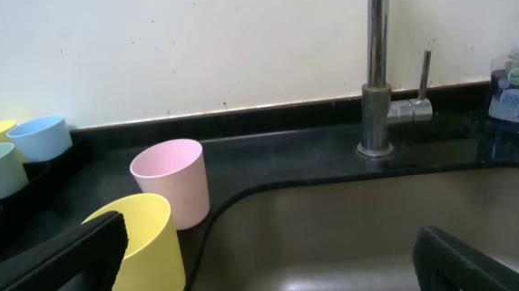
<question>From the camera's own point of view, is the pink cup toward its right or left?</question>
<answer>left</answer>
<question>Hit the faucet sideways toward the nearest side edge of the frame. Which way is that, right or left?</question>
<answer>right</answer>
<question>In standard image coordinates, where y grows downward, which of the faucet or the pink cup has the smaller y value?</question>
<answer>the faucet</answer>
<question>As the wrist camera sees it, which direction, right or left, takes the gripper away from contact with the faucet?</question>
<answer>left</answer>
